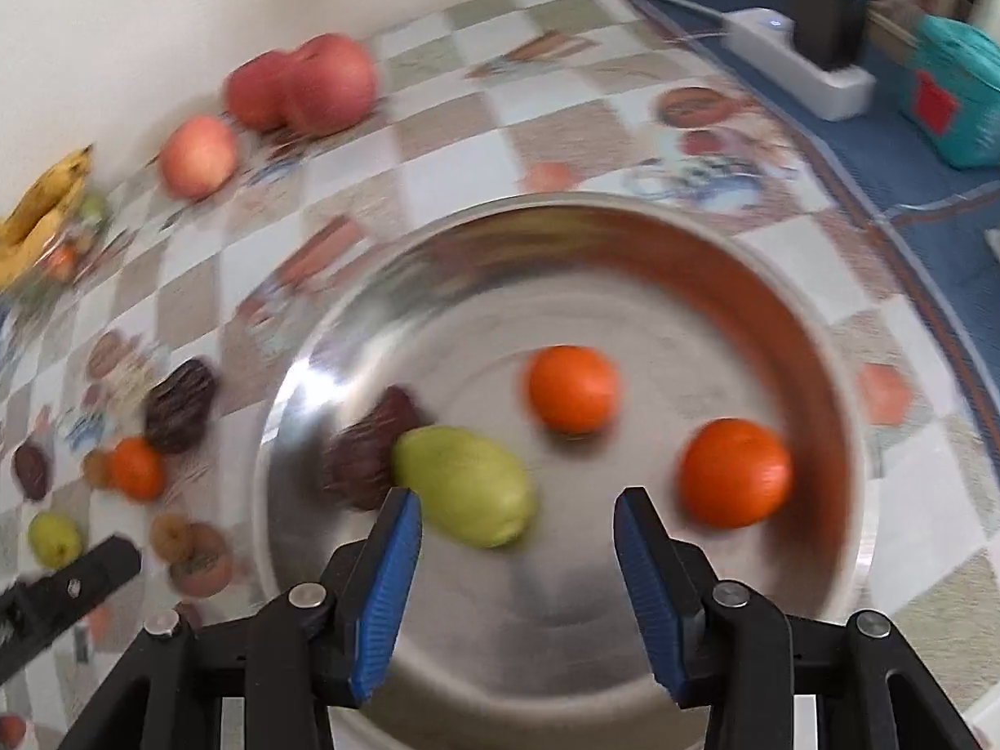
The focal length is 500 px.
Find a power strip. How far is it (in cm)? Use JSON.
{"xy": [758, 37], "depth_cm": 26.6}
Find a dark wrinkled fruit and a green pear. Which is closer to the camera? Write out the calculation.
Dark wrinkled fruit: at (178, 405), depth ~ 22.0 cm
Green pear: at (473, 487), depth ~ 16.2 cm
Comparison: 16.2 < 22.0
Answer: green pear
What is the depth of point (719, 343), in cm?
19.6
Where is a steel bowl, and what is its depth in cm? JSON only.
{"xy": [522, 689], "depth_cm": 15.8}
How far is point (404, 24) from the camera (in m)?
0.39
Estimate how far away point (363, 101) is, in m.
0.32
